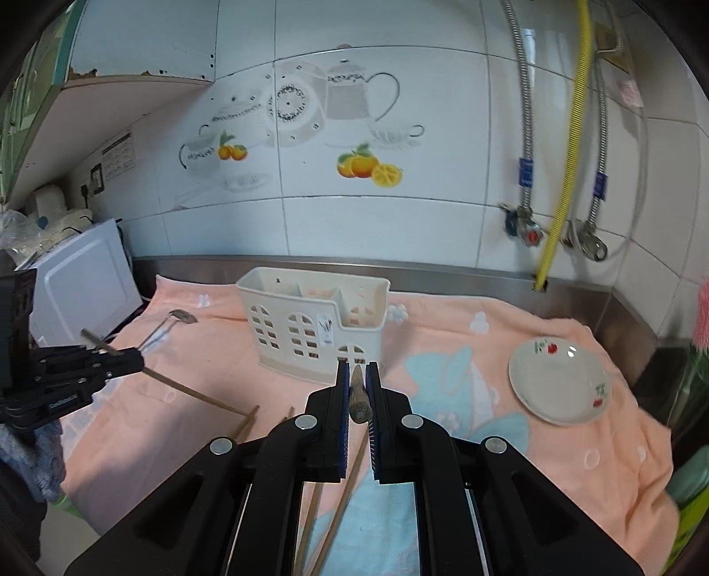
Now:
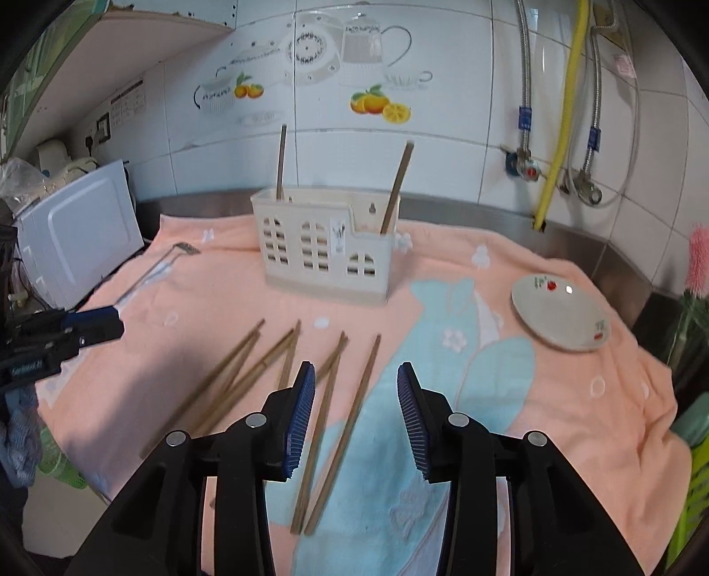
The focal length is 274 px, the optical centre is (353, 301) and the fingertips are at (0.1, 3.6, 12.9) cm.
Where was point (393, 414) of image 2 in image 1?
[380, 505]
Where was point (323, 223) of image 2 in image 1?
[309, 317]
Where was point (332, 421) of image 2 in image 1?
[322, 511]
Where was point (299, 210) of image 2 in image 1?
[285, 301]
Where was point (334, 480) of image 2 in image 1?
[324, 561]
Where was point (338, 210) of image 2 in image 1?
[324, 305]
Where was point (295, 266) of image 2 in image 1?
[286, 352]
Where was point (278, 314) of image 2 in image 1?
[272, 398]
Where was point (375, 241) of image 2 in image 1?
[364, 334]
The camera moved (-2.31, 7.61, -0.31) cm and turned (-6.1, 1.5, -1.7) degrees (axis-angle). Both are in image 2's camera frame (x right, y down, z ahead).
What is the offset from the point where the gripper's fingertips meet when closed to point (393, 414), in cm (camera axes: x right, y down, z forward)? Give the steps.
Same point in image 1: (380, 505)
Lens distortion: too large to triangulate
Depth by eye ≈ 24.9 cm
Right of the camera ≈ 3.9 cm
Down from the camera ≈ 11.0 cm
From the fingertips = (right, down, depth) - fingertips = (3.9, 11.0, 24.9) - (0.1, 3.6, 12.9) = (3.8, 7.4, 12.0) cm
Between the fingers? no
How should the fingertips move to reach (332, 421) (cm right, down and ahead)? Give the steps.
Same point in image 1: (322, 511)
Lens distortion: too large to triangulate
Depth by eye ≈ 24.3 cm
Right of the camera ≈ -2.0 cm
Down from the camera ≈ 11.4 cm
From the fingertips = (right, down, depth) - fingertips = (-2.0, 11.4, 24.3) - (0.1, 3.6, 12.9) = (-2.1, 7.8, 11.4) cm
Between the fingers? no
